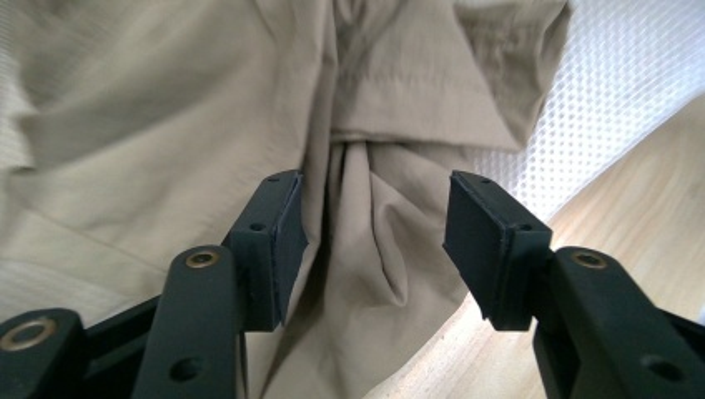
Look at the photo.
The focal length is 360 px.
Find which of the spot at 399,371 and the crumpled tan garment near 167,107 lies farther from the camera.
Looking at the spot at 399,371 and the crumpled tan garment near 167,107, the one further back is the spot at 399,371.

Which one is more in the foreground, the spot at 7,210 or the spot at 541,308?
Weighing the spot at 7,210 against the spot at 541,308 for camera distance, the nearer is the spot at 541,308.

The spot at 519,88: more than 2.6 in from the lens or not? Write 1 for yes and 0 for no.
1

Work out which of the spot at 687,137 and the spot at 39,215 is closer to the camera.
Of the spot at 687,137 and the spot at 39,215, nearest the camera position is the spot at 39,215.

